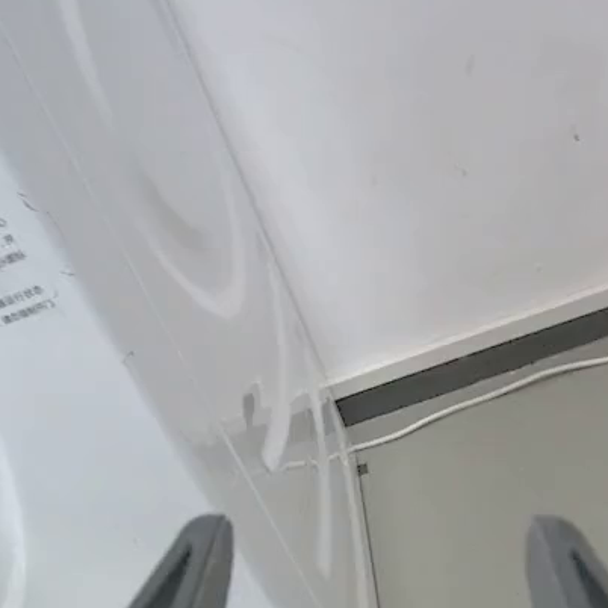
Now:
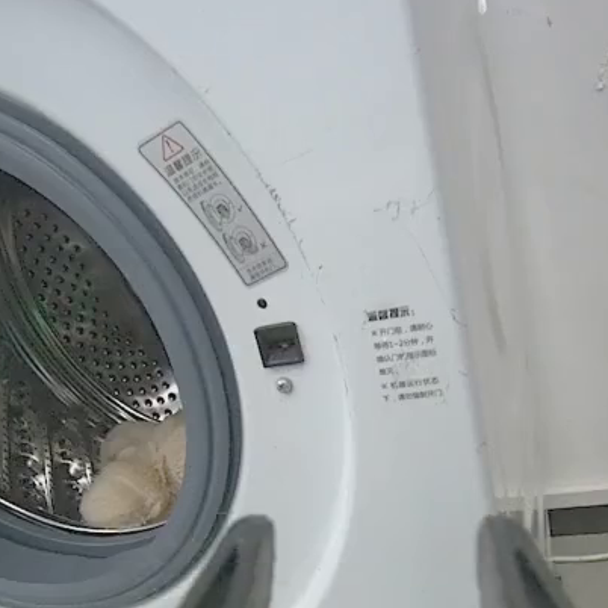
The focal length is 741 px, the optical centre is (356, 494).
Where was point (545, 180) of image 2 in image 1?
[231, 39]
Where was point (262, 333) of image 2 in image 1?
out of view
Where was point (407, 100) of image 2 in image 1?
out of view
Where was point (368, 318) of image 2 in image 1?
out of view
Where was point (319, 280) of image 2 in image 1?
out of view
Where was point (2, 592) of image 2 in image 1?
out of view
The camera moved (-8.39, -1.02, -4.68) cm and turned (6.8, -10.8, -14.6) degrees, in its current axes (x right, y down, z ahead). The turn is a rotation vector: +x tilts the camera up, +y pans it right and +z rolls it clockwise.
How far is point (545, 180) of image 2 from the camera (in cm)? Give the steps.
In image 1: (231, 39)
Lens distortion: small
Without the rotation = (231, 39) rotated by (-6.8, 10.8, 14.6) degrees = (474, 153)
Disparity in x = 474 − 545 = -71 px
Pixels from centre = 474 − 356 = 118 px
Depth = (focal length × move right − pixels from centre × move ahead) ÷ disparity = (741 × (-8.39) − 118 × (-4.68)) ÷ (-71) = (-6216.99 − (-552.24)) ÷ (-71) = -5664.75 ÷ (-71) = 79.8 cm
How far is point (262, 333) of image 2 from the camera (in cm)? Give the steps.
In image 1: out of view, so can't triangulate
Estimated depth ≈ 37.7 cm
